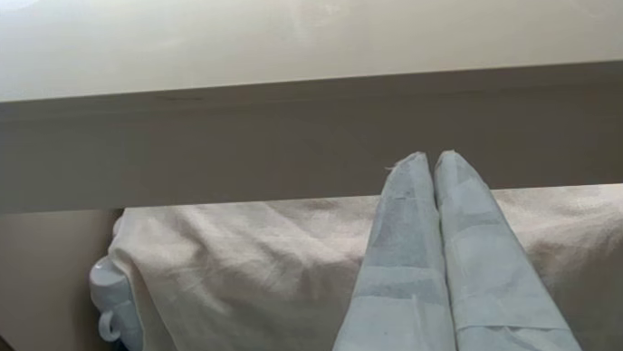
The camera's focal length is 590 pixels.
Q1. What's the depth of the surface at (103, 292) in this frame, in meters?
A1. roughly 0.733 m

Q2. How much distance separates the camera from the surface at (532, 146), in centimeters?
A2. roughly 37.7 cm

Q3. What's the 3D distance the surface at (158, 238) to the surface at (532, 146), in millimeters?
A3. roughly 510 mm

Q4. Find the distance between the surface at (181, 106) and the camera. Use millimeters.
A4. roughly 392 mm

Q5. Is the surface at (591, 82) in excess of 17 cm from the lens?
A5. yes

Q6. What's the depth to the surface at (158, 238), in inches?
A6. roughly 29.7 in

